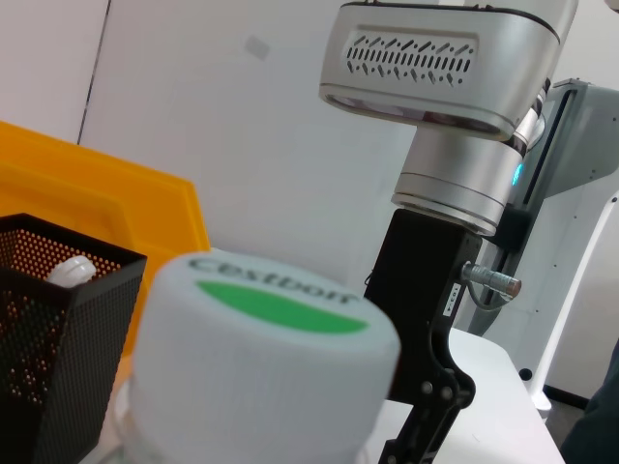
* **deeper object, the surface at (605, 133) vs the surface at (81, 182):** The surface at (605, 133)
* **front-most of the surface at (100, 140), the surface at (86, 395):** The surface at (86, 395)
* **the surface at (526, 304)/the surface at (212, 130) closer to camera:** The surface at (212, 130)
